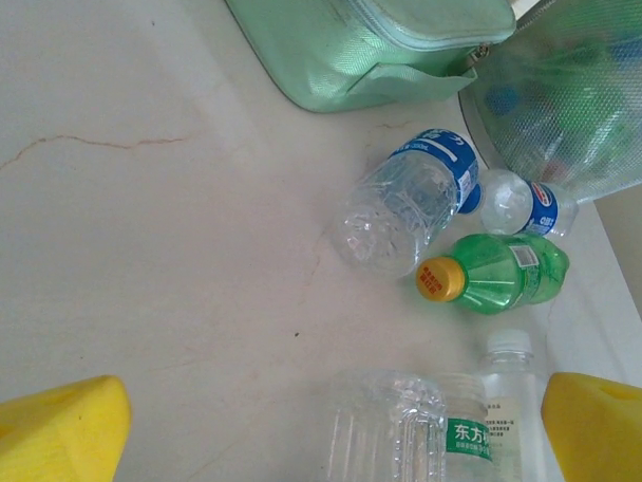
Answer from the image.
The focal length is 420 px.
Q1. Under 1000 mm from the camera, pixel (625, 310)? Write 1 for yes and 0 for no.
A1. 1

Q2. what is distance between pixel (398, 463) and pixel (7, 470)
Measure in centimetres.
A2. 15.3 cm

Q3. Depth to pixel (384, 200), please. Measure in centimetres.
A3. 24.5 cm

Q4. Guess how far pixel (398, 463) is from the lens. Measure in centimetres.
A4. 17.7 cm

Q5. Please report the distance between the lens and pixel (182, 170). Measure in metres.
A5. 0.229 m

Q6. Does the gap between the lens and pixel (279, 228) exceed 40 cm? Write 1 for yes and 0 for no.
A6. 0

